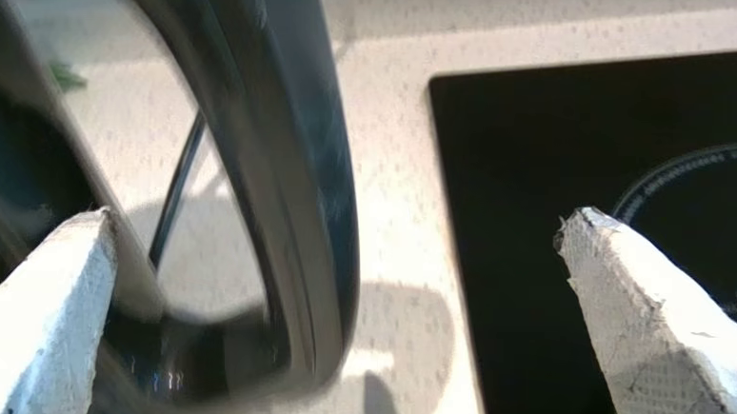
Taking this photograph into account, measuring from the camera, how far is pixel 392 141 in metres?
0.360

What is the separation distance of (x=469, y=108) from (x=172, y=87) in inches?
7.46

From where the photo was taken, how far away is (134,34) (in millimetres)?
412

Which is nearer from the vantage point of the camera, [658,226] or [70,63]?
[658,226]

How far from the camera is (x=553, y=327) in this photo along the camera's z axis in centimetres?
27.3

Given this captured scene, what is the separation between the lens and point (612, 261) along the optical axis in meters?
0.116

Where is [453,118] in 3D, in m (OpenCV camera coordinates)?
(0.047, -0.050, 0.368)

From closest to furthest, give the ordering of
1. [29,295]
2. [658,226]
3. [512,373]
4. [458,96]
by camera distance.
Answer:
[29,295] < [512,373] < [658,226] < [458,96]

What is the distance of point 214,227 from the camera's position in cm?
31.8

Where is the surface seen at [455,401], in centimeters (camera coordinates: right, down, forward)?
(3.5, 8.0, 25.2)

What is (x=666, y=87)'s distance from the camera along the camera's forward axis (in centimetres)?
38.4

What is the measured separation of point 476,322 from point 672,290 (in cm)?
17.3

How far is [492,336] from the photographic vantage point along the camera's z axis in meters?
0.269

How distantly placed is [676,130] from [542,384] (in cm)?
18.0

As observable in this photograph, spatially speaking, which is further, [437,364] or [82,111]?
[82,111]

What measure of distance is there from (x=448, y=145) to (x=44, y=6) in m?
0.286

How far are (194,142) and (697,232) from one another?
0.267m

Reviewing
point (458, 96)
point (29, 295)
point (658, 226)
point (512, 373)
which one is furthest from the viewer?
point (458, 96)

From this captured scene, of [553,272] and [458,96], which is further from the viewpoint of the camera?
[458,96]

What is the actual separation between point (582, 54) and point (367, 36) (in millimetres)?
135

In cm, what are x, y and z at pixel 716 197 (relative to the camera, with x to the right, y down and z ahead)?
(16.8, -0.4, 32.5)

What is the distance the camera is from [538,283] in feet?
0.948

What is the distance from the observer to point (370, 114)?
37.7 centimetres
